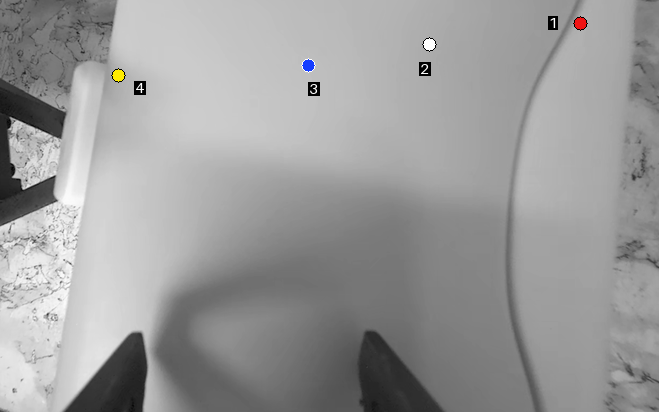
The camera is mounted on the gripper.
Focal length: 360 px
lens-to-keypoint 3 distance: 102 millimeters
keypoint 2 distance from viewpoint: 105 millimeters
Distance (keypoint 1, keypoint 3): 74 millimeters
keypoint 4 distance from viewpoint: 94 millimeters
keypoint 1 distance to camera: 109 millimeters
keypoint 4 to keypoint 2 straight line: 92 millimeters
